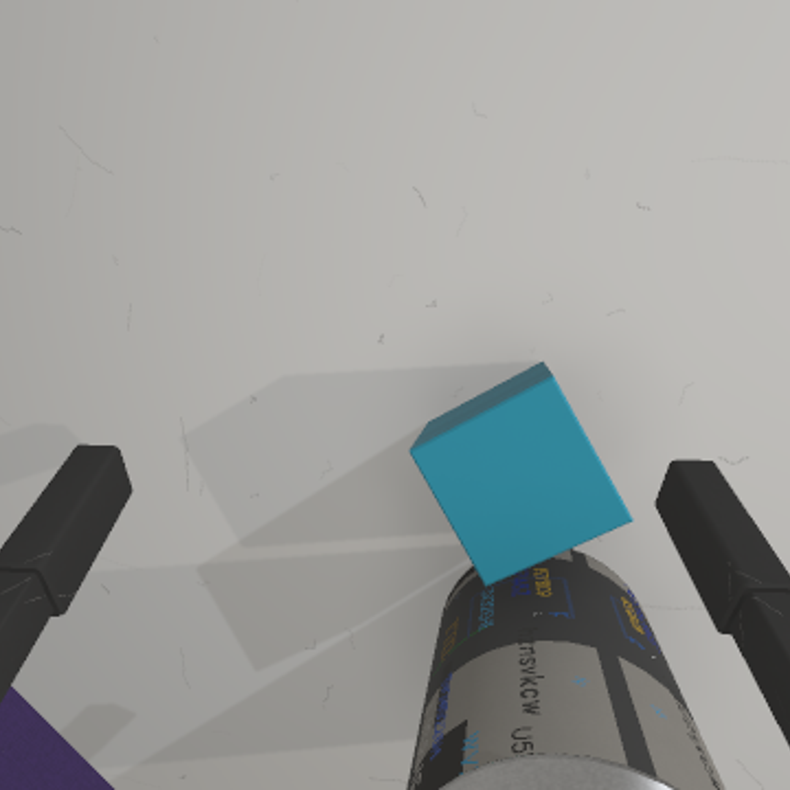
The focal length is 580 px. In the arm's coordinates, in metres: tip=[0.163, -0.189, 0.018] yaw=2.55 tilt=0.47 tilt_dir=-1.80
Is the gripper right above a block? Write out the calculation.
Block: at (516, 475)
Spot straight below the gripper: (445, 397)
Offset right in the image ~ 0.025 m
Offset up in the image ~ -0.014 m
Image right, in the arm's axes = (cos(yaw), sin(yaw)) = (cos(2.55), sin(2.55)) = (-0.830, 0.558)
Image up, in the arm's axes = (-sin(yaw), cos(yaw)) = (-0.558, -0.830)
Move = offset right * image right + offset up * image up = 0.025 * (-0.830, 0.558) + (-0.014) * (-0.558, -0.830) = (-0.013, 0.026) m
Target = tip + move = (0.163, -0.189) + (-0.013, 0.026) = (0.150, -0.163) m
Distance to move = sqrt((-0.013)**2 + 0.026**2) = 0.029 m
Lined up (within 0.02 m)? 0.029 >= 0.02, so no
